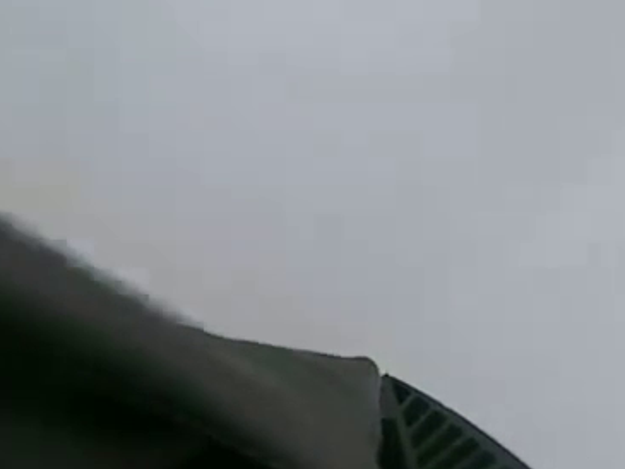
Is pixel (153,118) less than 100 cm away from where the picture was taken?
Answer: Yes.
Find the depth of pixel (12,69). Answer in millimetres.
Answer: 529 mm.
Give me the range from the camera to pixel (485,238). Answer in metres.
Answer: 0.524 m.
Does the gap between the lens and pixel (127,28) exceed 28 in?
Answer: No.
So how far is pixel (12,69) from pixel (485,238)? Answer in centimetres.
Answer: 32.9 cm.
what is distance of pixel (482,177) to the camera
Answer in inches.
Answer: 20.3 in.
